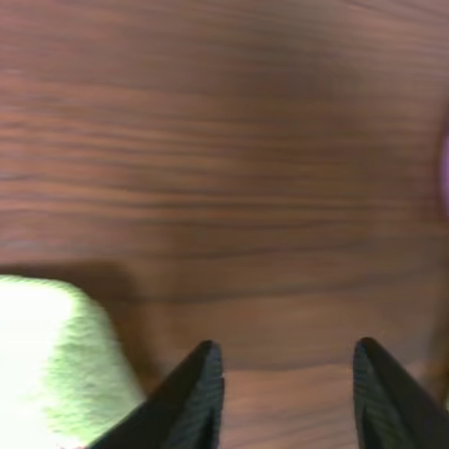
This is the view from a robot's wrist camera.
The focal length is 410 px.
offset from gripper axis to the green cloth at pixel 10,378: 8.6cm left and 2.7cm down
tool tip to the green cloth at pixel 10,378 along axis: 2.3cm
